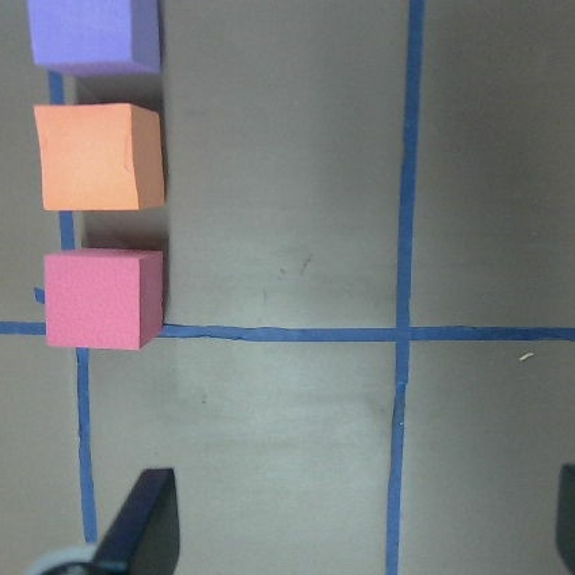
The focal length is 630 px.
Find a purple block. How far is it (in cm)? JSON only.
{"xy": [80, 37], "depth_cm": 36.1}
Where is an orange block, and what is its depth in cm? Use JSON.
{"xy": [101, 149], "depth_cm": 37.7}
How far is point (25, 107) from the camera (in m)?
0.43
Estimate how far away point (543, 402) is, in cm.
46.6
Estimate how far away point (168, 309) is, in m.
0.46
